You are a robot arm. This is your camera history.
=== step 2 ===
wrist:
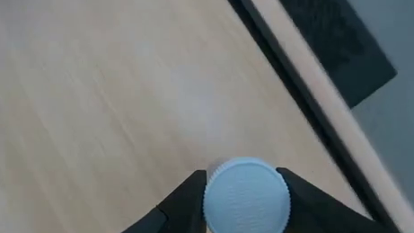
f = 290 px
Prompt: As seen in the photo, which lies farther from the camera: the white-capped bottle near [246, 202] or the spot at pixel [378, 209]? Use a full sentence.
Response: Given the white-capped bottle near [246, 202] and the spot at pixel [378, 209], the farther one from the lens is the spot at pixel [378, 209].

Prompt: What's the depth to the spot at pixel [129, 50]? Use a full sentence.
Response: The camera sees the spot at pixel [129, 50] at a depth of 14.9 cm.

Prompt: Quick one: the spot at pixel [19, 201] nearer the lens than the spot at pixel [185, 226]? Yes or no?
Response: no

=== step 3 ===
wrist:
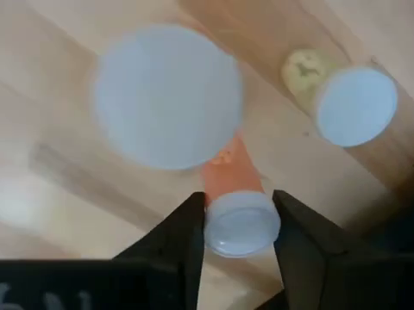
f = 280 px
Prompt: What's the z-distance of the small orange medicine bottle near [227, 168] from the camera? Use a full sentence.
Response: Looking through the camera, the small orange medicine bottle near [227, 168] is about 10.6 cm away.

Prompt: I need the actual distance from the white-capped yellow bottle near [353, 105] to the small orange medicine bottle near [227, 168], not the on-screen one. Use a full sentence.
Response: In the real scene, the white-capped yellow bottle near [353, 105] and the small orange medicine bottle near [227, 168] are separated by 4.9 cm, point to point.

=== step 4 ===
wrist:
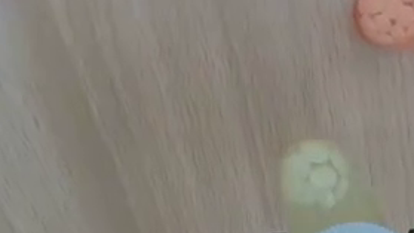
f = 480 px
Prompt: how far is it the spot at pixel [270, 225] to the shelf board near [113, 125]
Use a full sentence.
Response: The Euclidean distance from the spot at pixel [270, 225] to the shelf board near [113, 125] measures 6.0 cm.

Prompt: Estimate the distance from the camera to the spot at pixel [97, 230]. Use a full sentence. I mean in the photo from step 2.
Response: Measured from the camera, the spot at pixel [97, 230] is 13.5 cm away.

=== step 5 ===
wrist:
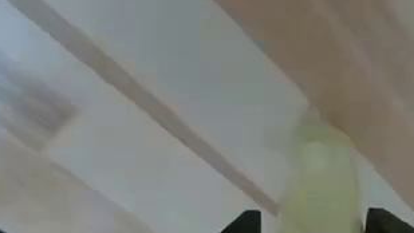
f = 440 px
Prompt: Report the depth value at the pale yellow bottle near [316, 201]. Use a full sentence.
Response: The distance between the lens and the pale yellow bottle near [316, 201] is 9.9 cm.

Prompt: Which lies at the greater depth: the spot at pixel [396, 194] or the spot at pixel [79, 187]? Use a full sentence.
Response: Between the spot at pixel [396, 194] and the spot at pixel [79, 187], the greater distance from the camera belongs to the spot at pixel [79, 187].

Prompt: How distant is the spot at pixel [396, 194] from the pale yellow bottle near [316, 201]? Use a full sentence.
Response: Between the pale yellow bottle near [316, 201] and the spot at pixel [396, 194], the distance is 6.3 cm.

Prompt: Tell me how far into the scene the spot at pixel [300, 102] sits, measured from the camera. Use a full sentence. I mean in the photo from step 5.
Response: Looking through the camera, the spot at pixel [300, 102] is about 13.1 cm away.

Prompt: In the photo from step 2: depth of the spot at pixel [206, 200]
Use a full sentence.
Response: The camera sees the spot at pixel [206, 200] at a depth of 8.1 cm.

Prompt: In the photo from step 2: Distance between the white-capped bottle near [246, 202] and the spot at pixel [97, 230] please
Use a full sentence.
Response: Between the white-capped bottle near [246, 202] and the spot at pixel [97, 230], the distance is 8.9 cm.

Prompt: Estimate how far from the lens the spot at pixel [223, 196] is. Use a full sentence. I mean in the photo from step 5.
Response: In camera coordinates, the spot at pixel [223, 196] has a depth of 16.0 cm.

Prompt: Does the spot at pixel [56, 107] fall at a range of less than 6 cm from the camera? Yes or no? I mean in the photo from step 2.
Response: no

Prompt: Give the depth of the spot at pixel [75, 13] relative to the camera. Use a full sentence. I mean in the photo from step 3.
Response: The photo places the spot at pixel [75, 13] at a depth of 13.0 cm.

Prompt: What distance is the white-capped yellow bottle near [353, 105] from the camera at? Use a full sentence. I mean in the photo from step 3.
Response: The camera sees the white-capped yellow bottle near [353, 105] at a depth of 9.1 cm.

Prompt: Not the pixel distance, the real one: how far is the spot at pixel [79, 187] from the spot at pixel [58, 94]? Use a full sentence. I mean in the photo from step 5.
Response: Measured point to point, the spot at pixel [79, 187] and the spot at pixel [58, 94] are 4.2 cm apart.

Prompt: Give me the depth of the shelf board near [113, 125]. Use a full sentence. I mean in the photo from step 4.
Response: The camera sees the shelf board near [113, 125] at a depth of 15.1 cm.

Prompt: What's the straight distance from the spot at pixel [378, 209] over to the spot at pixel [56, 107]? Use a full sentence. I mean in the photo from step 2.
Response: Going straight from the spot at pixel [378, 209] to the spot at pixel [56, 107] covers 17.8 cm.

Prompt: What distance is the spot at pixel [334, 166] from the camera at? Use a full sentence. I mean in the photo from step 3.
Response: The z-distance from the camera to the spot at pixel [334, 166] is 17.1 cm.

